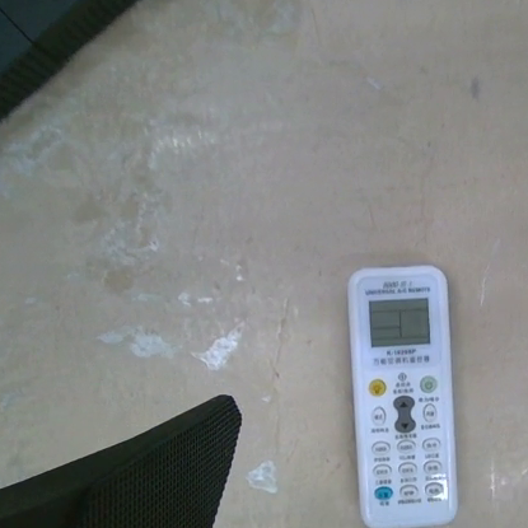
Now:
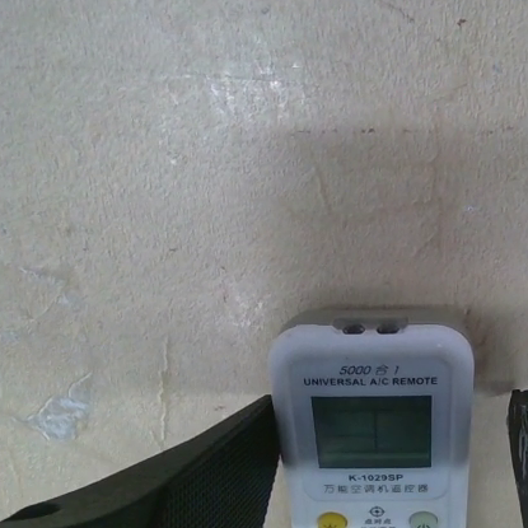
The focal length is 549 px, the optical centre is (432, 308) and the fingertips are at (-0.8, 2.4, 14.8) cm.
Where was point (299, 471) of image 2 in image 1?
[360, 350]
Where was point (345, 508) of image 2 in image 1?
[385, 375]
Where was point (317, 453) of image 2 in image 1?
[370, 337]
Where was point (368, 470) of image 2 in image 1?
[397, 346]
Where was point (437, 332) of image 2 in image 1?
[428, 267]
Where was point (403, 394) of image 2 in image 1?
[414, 298]
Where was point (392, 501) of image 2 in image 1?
[410, 369]
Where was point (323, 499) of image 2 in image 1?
[373, 369]
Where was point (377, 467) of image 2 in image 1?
[402, 344]
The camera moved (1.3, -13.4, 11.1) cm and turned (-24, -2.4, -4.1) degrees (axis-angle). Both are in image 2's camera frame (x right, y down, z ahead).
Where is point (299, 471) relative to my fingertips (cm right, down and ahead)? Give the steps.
Same point in image 1: (360, 350)
Lens distortion: small
Without the rotation = (360, 350) rotated by (24, 2.4, 4.1) degrees = (386, 108)
Shift in y = 108 - 471 = -363 px
Pixels from centre = 108 - 308 = -200 px
Depth = (focal length * move down - pixels from centre * move ahead) / shift = (549 * (-13.4) - (-200) * 11.1) / (-363) = (-7356.6 - (-2220)) / (-363) = -5136.6 / (-363) = 14.2 cm
Right of the camera = (x - centre x) * depth / focal length = (299 - 432) * 14.2 / 549 = -3.4 cm
Down from the camera = (y - centre y) * depth / focal length = (471 - 308) * 14.2 / 549 = 4.2 cm
Offset = (right, down, depth) - fingertips = (-3.4, 4.2, 14.2) - (-0.8, 2.4, 14.8) = (-2.6, 1.8, -0.6) cm
Would the fingertips close on that exact spot? maybe
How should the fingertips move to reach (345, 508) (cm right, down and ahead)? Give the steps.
Same point in image 1: (385, 375)
Lens distortion: small
Without the rotation = (385, 375) rotated by (24, 2.4, 4.1) degrees = (411, 137)
Shift in y = 137 - 508 = -371 px
Pixels from centre = 137 - 308 = -171 px
Depth = (focal length * move down - pixels from centre * move ahead) / shift = (549 * (-13.4) - (-171) * 11.1) / (-371) = (-7356.6 - (-1898.1)) / (-371) = -5458.5 / (-371) = 14.7 cm
Right of the camera = (x - centre x) * depth / focal length = (345 - 432) * 14.7 / 549 = -2.3 cm
Down from the camera = (y - centre y) * depth / focal length = (508 - 308) * 14.7 / 549 = 5.4 cm
Offset = (right, down, depth) - fingertips = (-2.3, 5.4, 14.7) - (-0.8, 2.4, 14.8) = (-1.5, 3.0, -0.1) cm
Would the fingertips close on that exact spot? no
